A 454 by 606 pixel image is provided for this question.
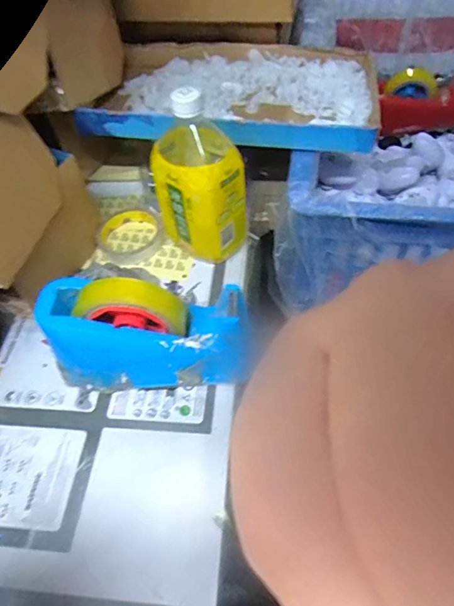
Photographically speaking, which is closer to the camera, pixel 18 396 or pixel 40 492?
pixel 40 492

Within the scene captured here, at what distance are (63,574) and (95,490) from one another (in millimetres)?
67

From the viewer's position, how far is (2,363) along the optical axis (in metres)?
0.475

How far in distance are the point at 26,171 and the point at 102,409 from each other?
257mm

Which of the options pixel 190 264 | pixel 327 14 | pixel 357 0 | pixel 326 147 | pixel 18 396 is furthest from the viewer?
pixel 357 0

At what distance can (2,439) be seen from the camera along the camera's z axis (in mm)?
419

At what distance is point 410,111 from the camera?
36.59 inches

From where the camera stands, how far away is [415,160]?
75.5 centimetres

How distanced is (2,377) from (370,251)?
0.443 m

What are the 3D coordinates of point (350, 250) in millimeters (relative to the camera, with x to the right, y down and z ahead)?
(146, -62, 492)

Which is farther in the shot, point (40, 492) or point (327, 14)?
point (327, 14)

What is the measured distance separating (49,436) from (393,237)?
0.422m

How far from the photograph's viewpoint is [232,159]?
445mm

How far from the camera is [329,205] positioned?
1.454ft

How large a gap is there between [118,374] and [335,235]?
0.281 metres

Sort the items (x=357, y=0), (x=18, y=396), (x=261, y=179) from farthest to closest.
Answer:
1. (x=357, y=0)
2. (x=261, y=179)
3. (x=18, y=396)

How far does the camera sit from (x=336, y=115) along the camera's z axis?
53.2 cm

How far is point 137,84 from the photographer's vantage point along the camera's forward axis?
57.9 cm

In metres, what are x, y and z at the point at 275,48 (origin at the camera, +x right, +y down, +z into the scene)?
(0.069, -0.358, 0.587)

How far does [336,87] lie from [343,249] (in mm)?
234

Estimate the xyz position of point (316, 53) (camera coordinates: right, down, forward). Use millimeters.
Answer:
(126, -349, 585)

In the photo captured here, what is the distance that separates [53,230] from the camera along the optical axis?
1.548 ft

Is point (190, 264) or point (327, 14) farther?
point (327, 14)
